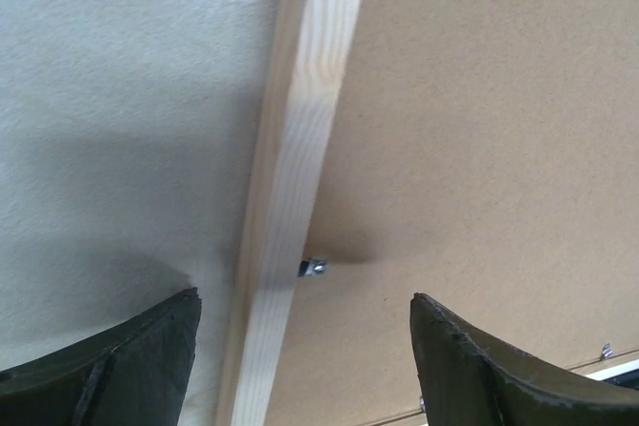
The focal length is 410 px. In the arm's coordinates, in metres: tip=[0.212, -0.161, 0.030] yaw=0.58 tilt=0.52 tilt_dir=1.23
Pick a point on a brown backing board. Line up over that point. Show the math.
Brown backing board: pixel (521, 192)
Going straight down, the gripper lands at: (294, 282)
Gap right in the picture ~ 0.109 m
Gap up in the picture ~ 0.018 m
Picture right, in the arm's axes = (cos(yaw), sin(yaw)) = (cos(0.58), sin(0.58)) = (0.836, 0.548)
Picture up, in the arm's axes = (-sin(yaw), cos(yaw)) = (-0.548, 0.836)
Move = gap right * picture right + gap up * picture up = 0.109 * (0.836, 0.548) + 0.018 * (-0.548, 0.836) = (0.081, 0.075) m
Target = tip + move = (0.212, -0.161) + (0.081, 0.075) = (0.293, -0.086) m
Length of the move = sqrt(0.081**2 + 0.075**2) = 0.110 m
Lined up before moving (within 0.02 m)? 0.110 >= 0.02, so no
